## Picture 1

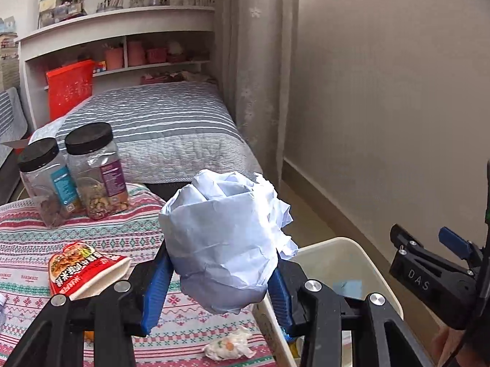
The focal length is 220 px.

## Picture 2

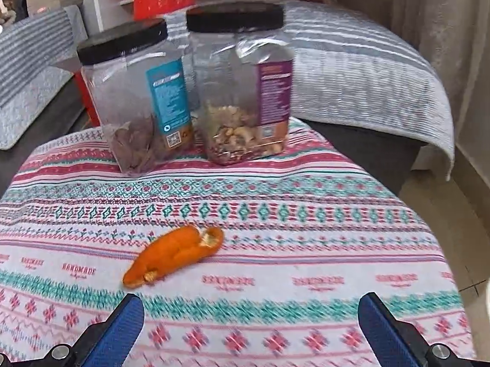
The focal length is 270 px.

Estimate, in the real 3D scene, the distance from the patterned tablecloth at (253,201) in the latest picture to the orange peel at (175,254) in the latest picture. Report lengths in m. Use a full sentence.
Measured in 3D, the distance from the patterned tablecloth at (253,201) in the latest picture to the orange peel at (175,254) in the latest picture is 0.087 meters.
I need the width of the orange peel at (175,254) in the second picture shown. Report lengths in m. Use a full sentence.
The true width of the orange peel at (175,254) in the second picture shown is 0.031 meters.
